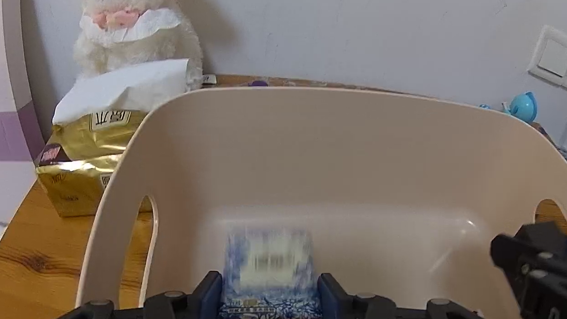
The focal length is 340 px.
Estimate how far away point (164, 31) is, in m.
0.308
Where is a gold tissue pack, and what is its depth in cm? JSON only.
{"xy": [88, 156], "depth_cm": 25.0}
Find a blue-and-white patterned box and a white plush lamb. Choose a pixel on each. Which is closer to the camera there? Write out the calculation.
Blue-and-white patterned box: at (270, 270), depth: about 14.8 cm
White plush lamb: at (138, 6), depth: about 30.2 cm
Compare the depths: 14.8 < 30.2
Closer to the camera: blue-and-white patterned box
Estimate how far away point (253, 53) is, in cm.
45.5
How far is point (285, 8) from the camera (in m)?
0.404
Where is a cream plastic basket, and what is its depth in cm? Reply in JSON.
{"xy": [316, 129], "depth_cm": 23.6}
